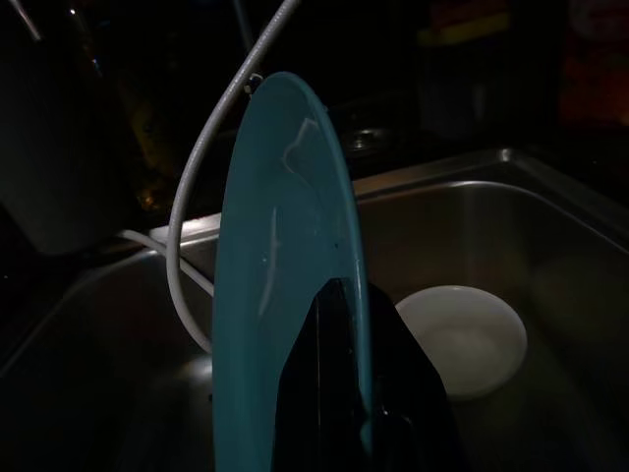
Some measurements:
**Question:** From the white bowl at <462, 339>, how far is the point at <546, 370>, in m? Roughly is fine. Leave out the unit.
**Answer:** 0.08

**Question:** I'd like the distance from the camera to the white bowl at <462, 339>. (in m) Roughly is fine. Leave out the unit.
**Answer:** 0.42

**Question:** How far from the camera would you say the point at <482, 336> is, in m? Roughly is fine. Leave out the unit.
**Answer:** 0.41

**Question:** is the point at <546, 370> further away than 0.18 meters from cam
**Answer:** yep

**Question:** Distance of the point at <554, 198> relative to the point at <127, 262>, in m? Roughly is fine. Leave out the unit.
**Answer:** 0.45

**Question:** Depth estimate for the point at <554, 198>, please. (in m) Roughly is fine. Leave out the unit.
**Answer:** 0.37

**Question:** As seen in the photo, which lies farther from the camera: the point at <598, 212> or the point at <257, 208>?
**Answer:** point at <598, 212>

